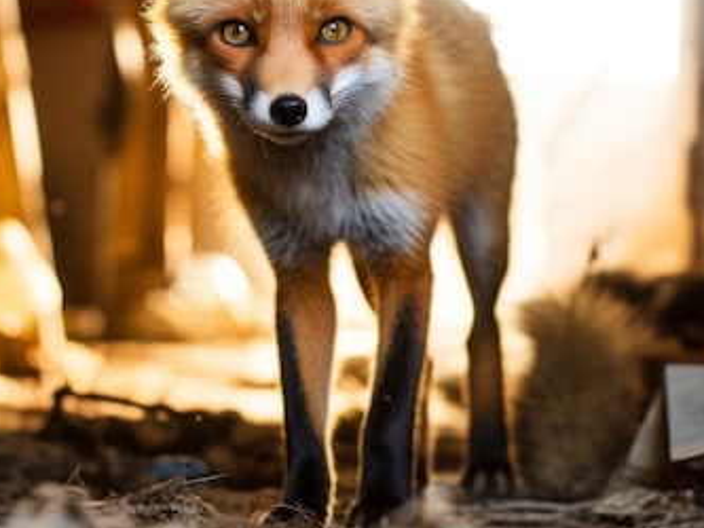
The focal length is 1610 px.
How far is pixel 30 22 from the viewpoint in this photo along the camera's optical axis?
8435 millimetres

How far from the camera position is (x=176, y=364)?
23.9 ft

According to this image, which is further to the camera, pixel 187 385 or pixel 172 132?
pixel 172 132

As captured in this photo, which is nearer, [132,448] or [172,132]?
[132,448]

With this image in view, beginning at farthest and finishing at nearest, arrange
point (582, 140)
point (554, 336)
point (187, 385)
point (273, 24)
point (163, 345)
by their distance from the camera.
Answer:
point (582, 140) > point (163, 345) > point (187, 385) > point (554, 336) > point (273, 24)

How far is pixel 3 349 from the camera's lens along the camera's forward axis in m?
6.40

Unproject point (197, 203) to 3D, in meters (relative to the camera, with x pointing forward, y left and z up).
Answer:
(10.97, 1.05, 0.41)

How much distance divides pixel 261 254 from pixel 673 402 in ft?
3.38

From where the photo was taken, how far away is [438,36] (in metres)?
3.96

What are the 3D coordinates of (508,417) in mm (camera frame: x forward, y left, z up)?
(4389, -424, -415)

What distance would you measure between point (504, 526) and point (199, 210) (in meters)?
7.67

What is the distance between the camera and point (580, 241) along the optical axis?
43.2ft

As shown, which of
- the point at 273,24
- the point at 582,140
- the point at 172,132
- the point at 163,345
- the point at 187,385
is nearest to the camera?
the point at 273,24

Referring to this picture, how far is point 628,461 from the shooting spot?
3883mm

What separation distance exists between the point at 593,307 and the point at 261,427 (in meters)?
1.10

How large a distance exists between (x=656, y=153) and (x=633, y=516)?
38.2ft

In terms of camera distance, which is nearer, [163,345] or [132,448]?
[132,448]

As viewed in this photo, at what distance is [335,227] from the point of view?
352 centimetres

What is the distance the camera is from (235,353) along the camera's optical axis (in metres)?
7.93

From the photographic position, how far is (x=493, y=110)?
13.7 feet

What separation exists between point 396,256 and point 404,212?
0.33ft

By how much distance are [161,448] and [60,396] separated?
1.33 ft

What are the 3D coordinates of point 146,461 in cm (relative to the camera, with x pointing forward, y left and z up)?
(436, 55, -53)
